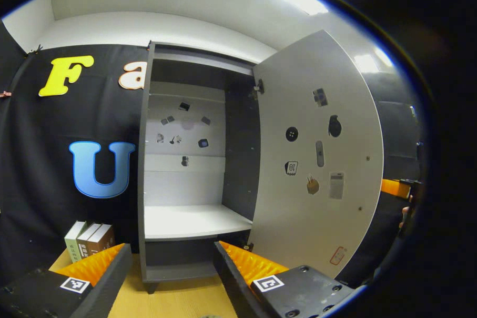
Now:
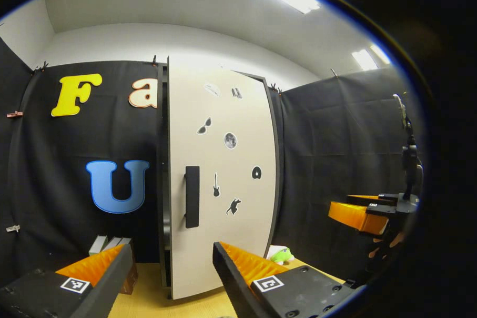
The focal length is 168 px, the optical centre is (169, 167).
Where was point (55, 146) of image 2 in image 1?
[40, 126]
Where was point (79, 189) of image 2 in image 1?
[61, 172]
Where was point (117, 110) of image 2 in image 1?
[105, 91]
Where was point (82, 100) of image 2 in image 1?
[71, 80]
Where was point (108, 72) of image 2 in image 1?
[100, 54]
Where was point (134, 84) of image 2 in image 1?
[126, 66]
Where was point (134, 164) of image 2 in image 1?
[120, 146]
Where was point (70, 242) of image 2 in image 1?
[49, 228]
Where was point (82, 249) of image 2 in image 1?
[60, 235]
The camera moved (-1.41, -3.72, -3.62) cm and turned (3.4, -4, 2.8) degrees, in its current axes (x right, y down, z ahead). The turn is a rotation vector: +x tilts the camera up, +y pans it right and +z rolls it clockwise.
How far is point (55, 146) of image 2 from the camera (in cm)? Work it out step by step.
In image 1: (40, 126)
Lens distortion: too large to triangulate
Depth ≈ 72.5 cm
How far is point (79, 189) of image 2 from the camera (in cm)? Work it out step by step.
In image 1: (61, 172)
Lens distortion: too large to triangulate
Depth ≈ 75.9 cm
